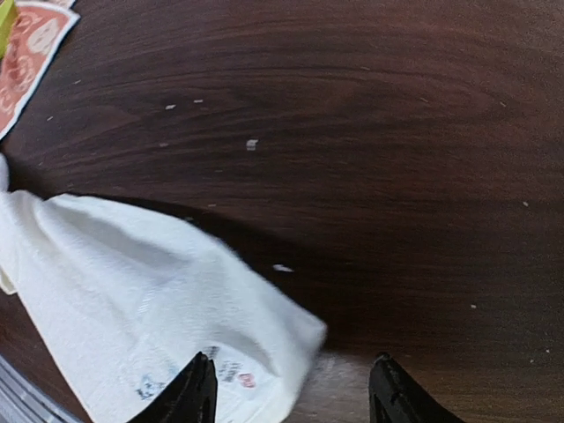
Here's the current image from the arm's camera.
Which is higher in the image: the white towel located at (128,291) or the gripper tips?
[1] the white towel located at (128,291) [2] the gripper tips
1
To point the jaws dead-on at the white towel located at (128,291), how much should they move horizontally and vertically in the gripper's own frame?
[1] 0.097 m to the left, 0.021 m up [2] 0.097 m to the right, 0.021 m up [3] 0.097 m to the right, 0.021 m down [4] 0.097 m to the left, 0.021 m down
4
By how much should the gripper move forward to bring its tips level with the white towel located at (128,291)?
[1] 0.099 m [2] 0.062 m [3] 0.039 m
2
